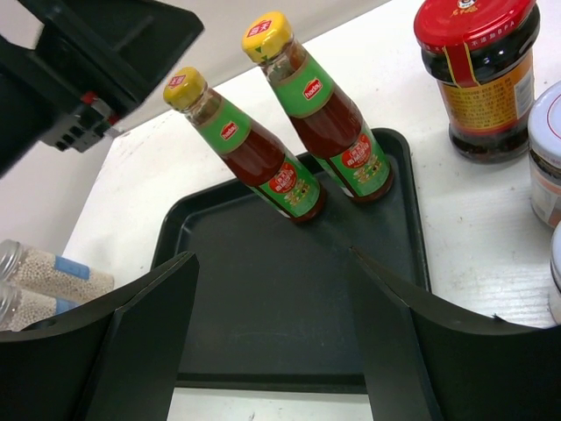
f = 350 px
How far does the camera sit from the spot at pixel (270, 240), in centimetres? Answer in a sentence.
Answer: The camera sees the spot at pixel (270, 240) at a depth of 38.9 cm.
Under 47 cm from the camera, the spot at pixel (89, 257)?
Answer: nope
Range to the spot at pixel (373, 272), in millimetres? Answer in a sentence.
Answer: The estimated depth of the spot at pixel (373, 272) from the camera is 113 mm.
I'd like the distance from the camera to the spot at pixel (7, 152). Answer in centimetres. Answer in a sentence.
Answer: The spot at pixel (7, 152) has a depth from the camera of 17.0 cm.
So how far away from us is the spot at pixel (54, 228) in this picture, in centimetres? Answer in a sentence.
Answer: The camera is separated from the spot at pixel (54, 228) by 75.0 cm.
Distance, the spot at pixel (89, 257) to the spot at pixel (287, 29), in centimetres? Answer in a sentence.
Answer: The 3D distance between the spot at pixel (89, 257) and the spot at pixel (287, 29) comes to 57.2 cm.
